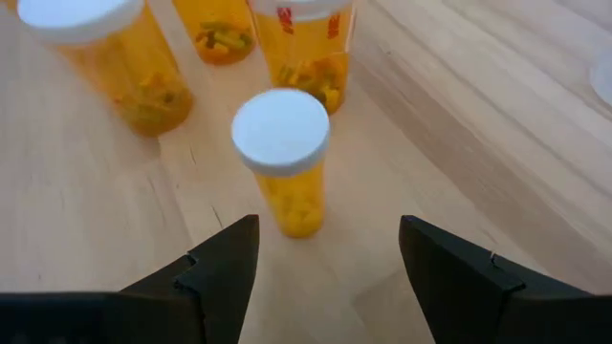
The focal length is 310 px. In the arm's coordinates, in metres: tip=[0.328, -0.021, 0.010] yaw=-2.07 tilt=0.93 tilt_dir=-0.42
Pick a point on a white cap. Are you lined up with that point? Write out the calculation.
White cap: pixel (281, 120)
Where the gripper would land, going straight down: (336, 247)
Error right in the image ≈ -0.013 m
Error up in the image ≈ 0.015 m
Image right, in the arm's axes = (cos(yaw), sin(yaw)) = (cos(-2.07), sin(-2.07)) = (-0.479, -0.878)
Image up, in the arm's axes = (-sin(yaw), cos(yaw)) = (0.878, -0.479)
Move = error right × image right + error up × image up = -0.013 × (-0.479, -0.878) + 0.015 × (0.878, -0.479) = (0.019, 0.004) m
New position = tip + move = (0.328, -0.021) + (0.019, 0.004) = (0.347, -0.017) m
Length of the move = √(0.019² + 0.004²) = 0.019 m
Lined up (within 0.02 m)? 0.019 < 0.02, so yes
